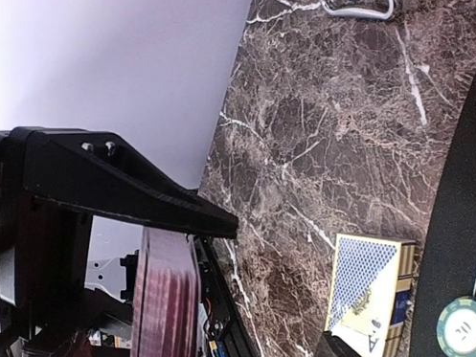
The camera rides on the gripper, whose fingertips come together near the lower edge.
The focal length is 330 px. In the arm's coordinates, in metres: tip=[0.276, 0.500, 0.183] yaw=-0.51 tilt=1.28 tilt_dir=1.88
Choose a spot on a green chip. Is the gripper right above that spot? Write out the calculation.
Green chip: pixel (465, 323)
Spot straight below the gripper: (203, 356)
Gap right in the image: about 0.010 m
Gap up in the image: about -0.015 m, ignoring height (the point only appears above the landing spot because of the viewpoint)
Image right, in the arm's axes = (cos(yaw), sin(yaw)) = (cos(-0.51), sin(-0.51)) = (0.873, -0.488)
Image up, in the arm's axes = (-sin(yaw), cos(yaw)) = (0.488, 0.873)
Move = gap right * image right + gap up * image up = 0.010 * (0.873, -0.488) + (-0.015) * (0.488, 0.873) = (0.001, -0.018) m
Target = tip + move = (0.276, 0.500) + (0.001, -0.018) = (0.277, 0.482) m
Length of the move = sqrt(0.001^2 + (-0.018)^2) = 0.018 m
Lined up (within 0.02 m)? 0.018 < 0.02, so yes
